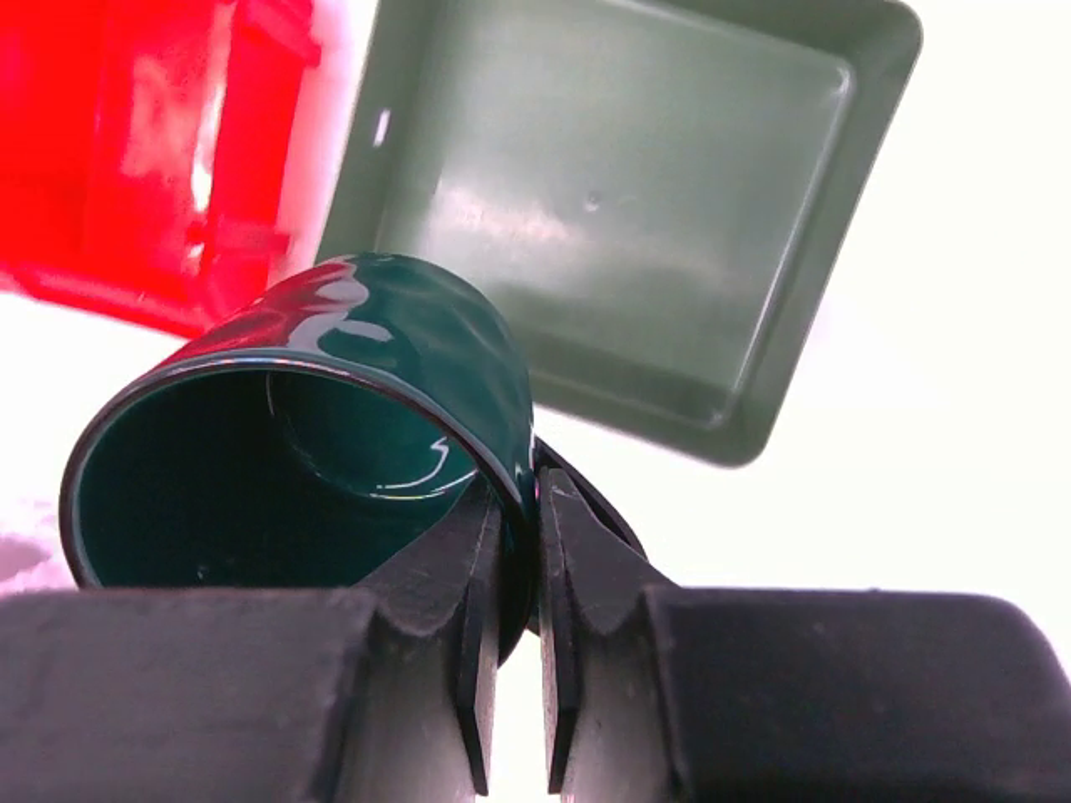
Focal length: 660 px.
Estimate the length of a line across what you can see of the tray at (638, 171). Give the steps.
True size ≈ 19.5 cm
Opposite edges: (364, 82), (839, 243)
Apparent size = √((839 − 364)² + (243 − 82)²) = 502 px
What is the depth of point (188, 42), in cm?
30.9
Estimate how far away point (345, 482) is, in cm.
19.7
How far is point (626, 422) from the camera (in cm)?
30.2
